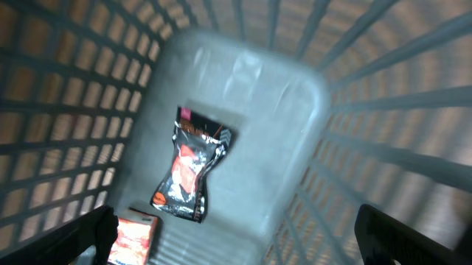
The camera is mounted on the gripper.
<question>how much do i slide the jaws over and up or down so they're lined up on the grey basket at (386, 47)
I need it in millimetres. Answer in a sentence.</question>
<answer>In its own frame, the gripper should go toward the grey basket at (386, 47) by 103 millimeters to the right and 53 millimeters up.</answer>
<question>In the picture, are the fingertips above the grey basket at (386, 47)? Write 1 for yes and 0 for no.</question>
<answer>0.</answer>
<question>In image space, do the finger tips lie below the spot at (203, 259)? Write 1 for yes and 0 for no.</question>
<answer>0.</answer>
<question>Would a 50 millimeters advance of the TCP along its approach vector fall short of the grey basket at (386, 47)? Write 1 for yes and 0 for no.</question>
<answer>1</answer>
